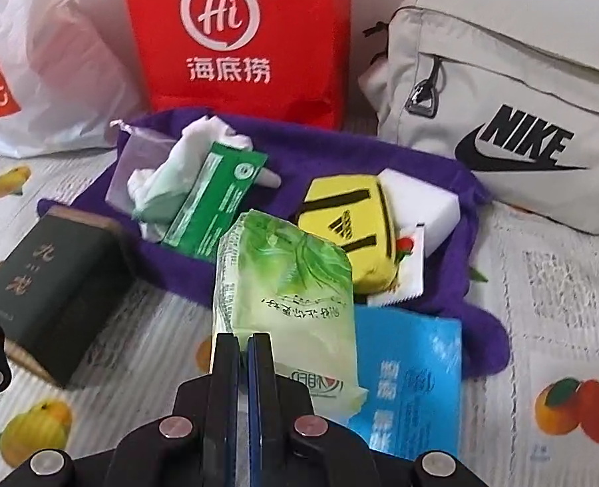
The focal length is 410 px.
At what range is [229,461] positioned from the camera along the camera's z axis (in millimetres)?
73

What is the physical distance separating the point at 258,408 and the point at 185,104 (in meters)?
0.430

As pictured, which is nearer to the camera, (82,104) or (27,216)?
(27,216)

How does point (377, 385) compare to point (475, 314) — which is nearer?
point (377, 385)

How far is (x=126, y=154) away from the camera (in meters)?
0.380

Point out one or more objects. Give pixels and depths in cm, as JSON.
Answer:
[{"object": "blue tissue pack", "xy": [414, 374], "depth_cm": 20.3}, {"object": "green tissue pack", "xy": [281, 294], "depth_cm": 14.5}]

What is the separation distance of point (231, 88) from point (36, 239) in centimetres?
26.0

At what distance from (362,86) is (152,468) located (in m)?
0.431

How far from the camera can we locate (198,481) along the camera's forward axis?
67 millimetres

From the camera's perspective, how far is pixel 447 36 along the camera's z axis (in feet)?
1.141

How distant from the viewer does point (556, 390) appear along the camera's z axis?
0.815 ft

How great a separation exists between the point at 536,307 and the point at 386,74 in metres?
0.275

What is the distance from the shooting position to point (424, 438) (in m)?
0.178

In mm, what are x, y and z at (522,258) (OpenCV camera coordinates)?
(207, 14, 339)

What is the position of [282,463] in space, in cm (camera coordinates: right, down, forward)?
(-0.2, 4.3, 7.2)

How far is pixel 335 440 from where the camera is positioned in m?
0.076

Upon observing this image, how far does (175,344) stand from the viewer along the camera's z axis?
278 mm

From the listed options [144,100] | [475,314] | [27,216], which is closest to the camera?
[475,314]
